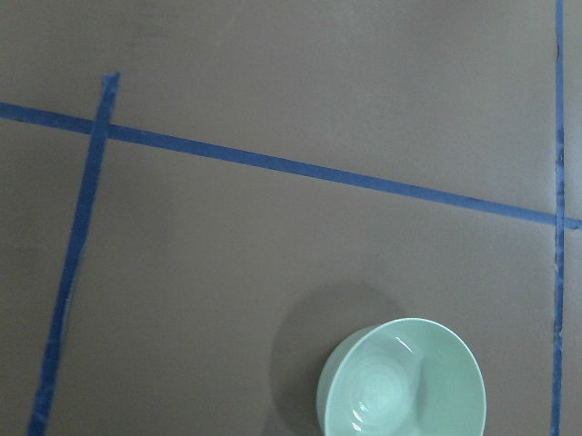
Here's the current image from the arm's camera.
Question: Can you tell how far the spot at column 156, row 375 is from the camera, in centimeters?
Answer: 24.8 cm.

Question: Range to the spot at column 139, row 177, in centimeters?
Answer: 25.8 cm.

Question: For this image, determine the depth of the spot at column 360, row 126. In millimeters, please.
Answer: 303 mm.

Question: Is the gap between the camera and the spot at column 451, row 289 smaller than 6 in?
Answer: No.

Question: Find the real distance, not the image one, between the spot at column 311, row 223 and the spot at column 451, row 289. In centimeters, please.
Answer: 12.4 cm.

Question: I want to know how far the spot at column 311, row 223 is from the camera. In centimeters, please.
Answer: 28.1 cm.

